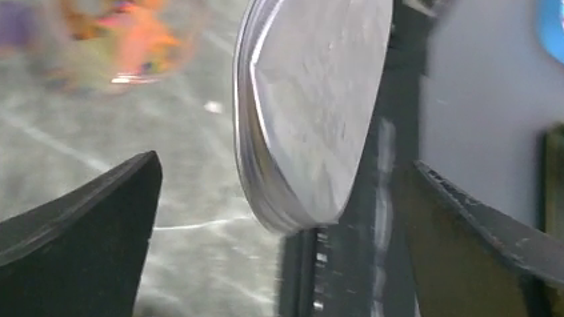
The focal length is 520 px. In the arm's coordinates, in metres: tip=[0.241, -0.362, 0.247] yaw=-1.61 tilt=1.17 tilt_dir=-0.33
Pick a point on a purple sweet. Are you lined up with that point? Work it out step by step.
Purple sweet: pixel (12, 24)
Going straight down, the gripper lands at: (278, 170)
Gap right in the picture ≈ -0.057 m
Gap up in the picture ≈ 0.101 m
Picture right, in the arm's axes = (cos(yaw), sin(yaw)) = (cos(-1.61), sin(-1.61)) = (-0.039, -0.999)
Picture up, in the arm's axes = (-sin(yaw), cos(yaw)) = (0.999, -0.039)
Move = gap right × picture right + gap up × picture up = -0.057 × (-0.039, -0.999) + 0.101 × (0.999, -0.039) = (0.103, 0.053) m
New position = tip + move = (0.241, -0.362) + (0.103, 0.053) = (0.344, -0.309) m
Length of the move = √(0.103² + 0.053²) = 0.116 m
Lined up (within 0.02 m)? 0.116 ≥ 0.02, so no
